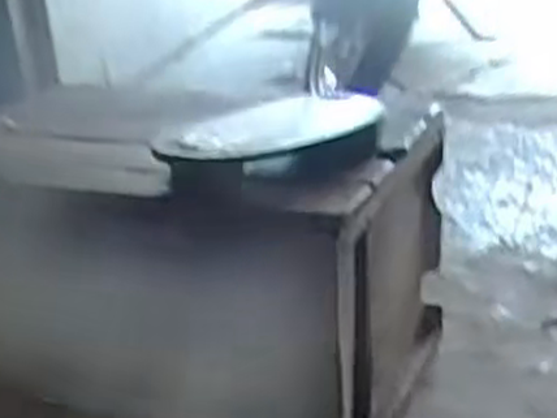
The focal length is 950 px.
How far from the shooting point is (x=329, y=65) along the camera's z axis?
195.7 centimetres

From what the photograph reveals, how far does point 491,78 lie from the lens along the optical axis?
2183mm

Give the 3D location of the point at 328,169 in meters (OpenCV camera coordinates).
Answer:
(0.043, -0.034, 0.852)

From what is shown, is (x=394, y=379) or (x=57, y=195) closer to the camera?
(x=57, y=195)

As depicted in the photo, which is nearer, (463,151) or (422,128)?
(422,128)

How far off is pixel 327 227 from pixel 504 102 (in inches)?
53.73

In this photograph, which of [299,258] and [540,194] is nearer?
[299,258]

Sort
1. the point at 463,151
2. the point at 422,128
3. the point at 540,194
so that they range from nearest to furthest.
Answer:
the point at 422,128 < the point at 540,194 < the point at 463,151

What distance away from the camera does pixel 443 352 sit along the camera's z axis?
3.824 feet

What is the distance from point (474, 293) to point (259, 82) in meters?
0.977

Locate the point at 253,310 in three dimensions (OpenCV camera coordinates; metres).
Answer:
(-0.025, 0.095, 0.890)

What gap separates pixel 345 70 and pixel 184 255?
1181 mm

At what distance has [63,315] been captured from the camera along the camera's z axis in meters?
0.945

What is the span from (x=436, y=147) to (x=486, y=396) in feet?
0.924

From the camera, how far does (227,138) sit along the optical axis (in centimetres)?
83.4

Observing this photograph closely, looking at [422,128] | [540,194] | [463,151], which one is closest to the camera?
[422,128]

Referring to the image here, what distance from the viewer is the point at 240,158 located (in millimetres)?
815

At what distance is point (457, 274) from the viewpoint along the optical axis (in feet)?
4.488

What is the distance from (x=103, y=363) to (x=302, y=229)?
28.0 centimetres

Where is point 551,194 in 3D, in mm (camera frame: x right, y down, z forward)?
(439, -21, 1612)

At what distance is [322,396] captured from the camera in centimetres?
96.7

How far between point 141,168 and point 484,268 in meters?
0.668

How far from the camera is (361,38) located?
187.7 cm
